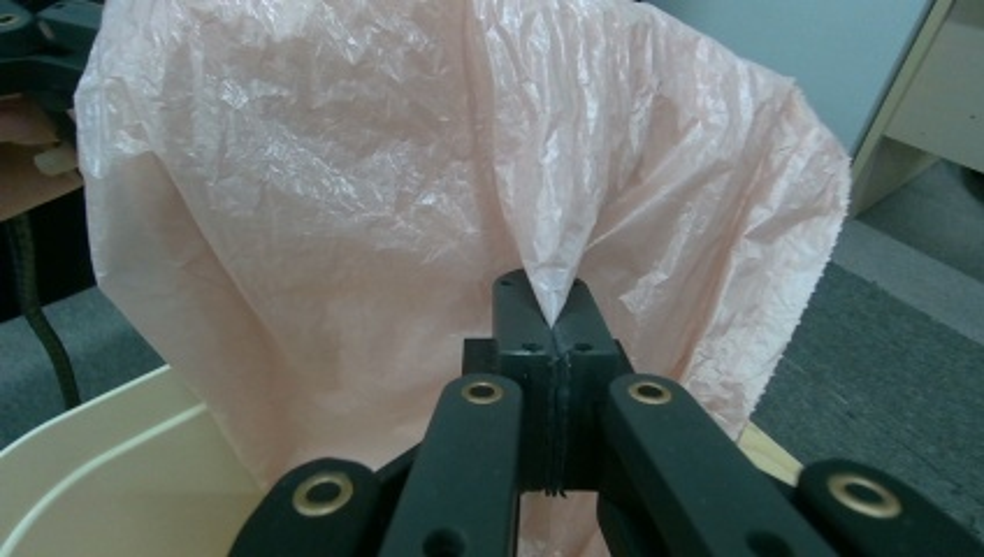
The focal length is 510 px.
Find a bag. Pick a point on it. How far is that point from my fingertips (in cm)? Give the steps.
Where the fingertips would meet: pixel (530, 307), depth ~ 11.2 cm
Bag: pixel (351, 233), depth ~ 11.9 cm
Forward = object depth - fingertip depth = 11.9 - 11.2 = 0.7 cm
Right of the fingertips ~ -4.2 cm
Down from the fingertips ~ -1.7 cm
Straight-line distance = sqrt(forward**2 + right**2 + down**2) = sqrt(0.7**2 + (-4.2)**2 + (-1.7)**2) = 4.6 cm
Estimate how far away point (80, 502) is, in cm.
16.3
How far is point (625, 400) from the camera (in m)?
0.068
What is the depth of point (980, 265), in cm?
130.4
